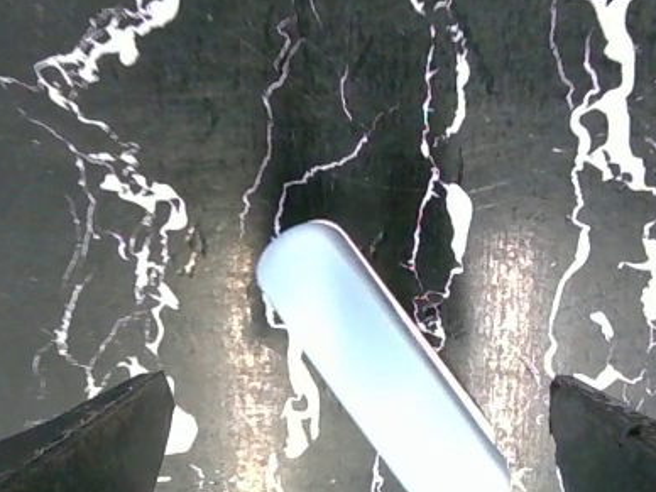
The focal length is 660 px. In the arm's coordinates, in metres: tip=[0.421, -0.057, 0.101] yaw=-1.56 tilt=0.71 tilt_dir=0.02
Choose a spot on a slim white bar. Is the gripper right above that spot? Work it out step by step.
Slim white bar: pixel (371, 355)
Where the gripper would land: (358, 339)
Offset right in the image ≈ 0.004 m
Offset up in the image ≈ -0.004 m
Image right, in the arm's axes = (cos(yaw), sin(yaw)) = (cos(-1.56), sin(-1.56)) = (0.011, -1.000)
Image up, in the arm's axes = (-sin(yaw), cos(yaw)) = (1.000, 0.011)
Move = offset right × image right + offset up × image up = 0.004 × (0.011, -1.000) + (-0.004) × (1.000, 0.011) = (-0.004, -0.004) m
New position = tip + move = (0.421, -0.057) + (-0.004, -0.004) = (0.417, -0.061) m
Length of the move = √((-0.004)² + (-0.004)²) = 0.006 m
Lined up (within 0.02 m)? 0.006 < 0.02, so yes
